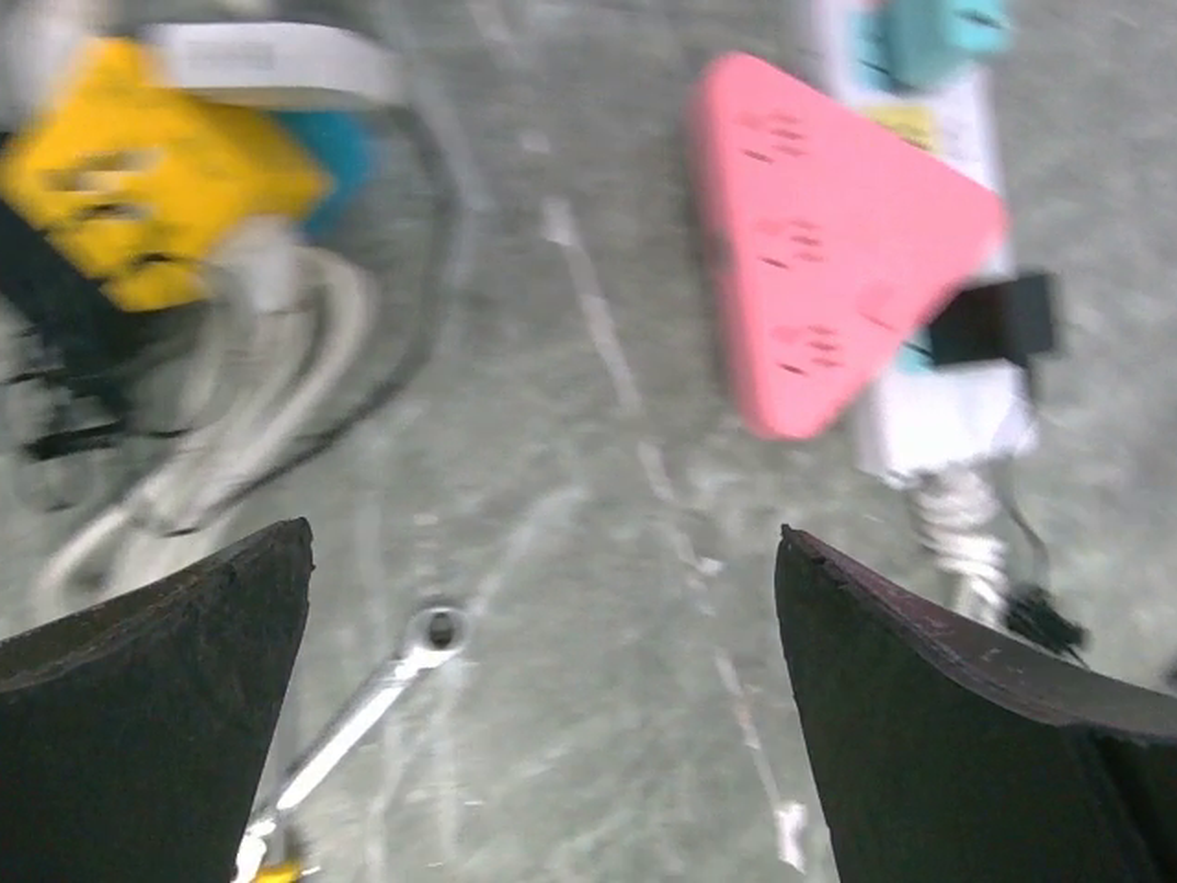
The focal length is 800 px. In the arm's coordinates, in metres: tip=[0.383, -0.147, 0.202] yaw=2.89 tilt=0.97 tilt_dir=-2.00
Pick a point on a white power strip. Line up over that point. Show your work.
White power strip: at (940, 418)
Spot straight below the gripper: (447, 514)
Error right in the image ≈ 0.216 m
Error up in the image ≈ 0.044 m
Image right, in the arm's axes = (cos(yaw), sin(yaw)) = (cos(2.89), sin(2.89)) = (-0.969, 0.249)
Image up, in the arm's axes = (-sin(yaw), cos(yaw)) = (-0.249, -0.969)
Move = error right * image right + error up * image up = 0.216 * (-0.969, 0.249) + 0.044 * (-0.249, -0.969) = (-0.220, 0.011) m
New position = tip + move = (0.383, -0.147) + (-0.220, 0.011) = (0.163, -0.136) m
Length of the move = sqrt((-0.220)^2 + 0.011^2) = 0.220 m
Lined up to begin with (within 0.02 m)? 0.220 >= 0.02, so no
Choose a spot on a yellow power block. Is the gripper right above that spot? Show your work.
Yellow power block: at (144, 166)
Spot straight below the gripper: (447, 514)
Error right in the image ≈ -0.102 m
Error up in the image ≈ 0.107 m
Image right, in the arm's axes = (cos(yaw), sin(yaw)) = (cos(2.89), sin(2.89)) = (-0.969, 0.249)
Image up, in the arm's axes = (-sin(yaw), cos(yaw)) = (-0.249, -0.969)
Move = error right * image right + error up * image up = -0.102 * (-0.969, 0.249) + 0.107 * (-0.249, -0.969) = (0.072, -0.129) m
New position = tip + move = (0.383, -0.147) + (0.072, -0.129) = (0.455, -0.276) m
Length of the move = sqrt(0.072^2 + (-0.129)^2) = 0.148 m
Lined up (within 0.02 m)? 0.148 >= 0.02, so no
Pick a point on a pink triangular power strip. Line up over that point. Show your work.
Pink triangular power strip: at (854, 230)
Spot straight below the gripper: (447, 514)
Error right in the image ≈ 0.152 m
Error up in the image ≈ 0.113 m
Image right, in the arm's axes = (cos(yaw), sin(yaw)) = (cos(2.89), sin(2.89)) = (-0.969, 0.249)
Image up, in the arm's axes = (-sin(yaw), cos(yaw)) = (-0.249, -0.969)
Move = error right * image right + error up * image up = 0.152 * (-0.969, 0.249) + 0.113 * (-0.249, -0.969) = (-0.175, -0.072) m
New position = tip + move = (0.383, -0.147) + (-0.175, -0.072) = (0.208, -0.219) m
Length of the move = sqrt((-0.175)^2 + (-0.072)^2) = 0.189 m
Lined up to begin with (within 0.02 m)? 0.189 >= 0.02, so no
